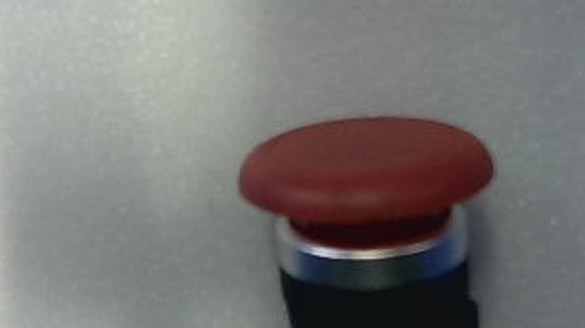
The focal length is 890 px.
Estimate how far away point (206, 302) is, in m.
0.160
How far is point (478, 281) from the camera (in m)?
0.158
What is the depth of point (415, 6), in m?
0.152
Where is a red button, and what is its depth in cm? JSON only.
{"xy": [373, 169], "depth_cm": 12.4}
